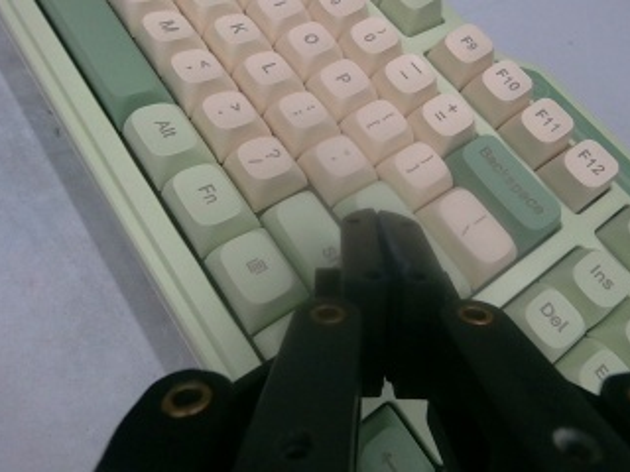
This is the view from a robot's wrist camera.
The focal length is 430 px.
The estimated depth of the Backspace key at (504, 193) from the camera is 12cm.
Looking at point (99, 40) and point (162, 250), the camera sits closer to point (162, 250).
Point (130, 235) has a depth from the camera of 11cm.
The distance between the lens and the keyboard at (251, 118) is 12cm.
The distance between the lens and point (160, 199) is 12cm.
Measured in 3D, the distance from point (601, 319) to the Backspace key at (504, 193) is 4cm.
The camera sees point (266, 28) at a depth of 14cm.
